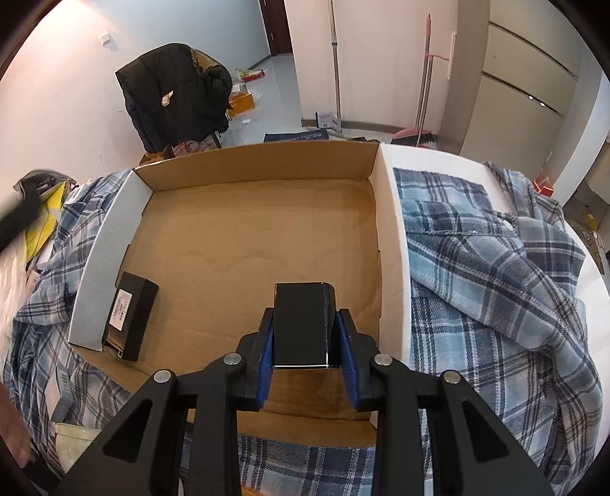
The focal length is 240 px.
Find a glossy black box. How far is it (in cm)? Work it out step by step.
Position in the image: (304, 324)
Endpoints: (272, 325), (336, 325)
Apparent size = 336 - 272 = 64 px
True size ~ 3.0 cm
Depth = focal length * true size / apparent size = 240 * 3.0 / 64 = 11.2 cm
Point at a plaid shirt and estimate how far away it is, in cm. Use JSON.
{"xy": [496, 275], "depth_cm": 11.8}
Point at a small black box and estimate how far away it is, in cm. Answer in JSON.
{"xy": [132, 317], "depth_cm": 13.6}
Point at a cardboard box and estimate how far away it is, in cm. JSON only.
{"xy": [263, 229], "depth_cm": 17.5}
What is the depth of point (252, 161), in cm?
17.6
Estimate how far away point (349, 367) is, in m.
0.079
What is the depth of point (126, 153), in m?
1.292
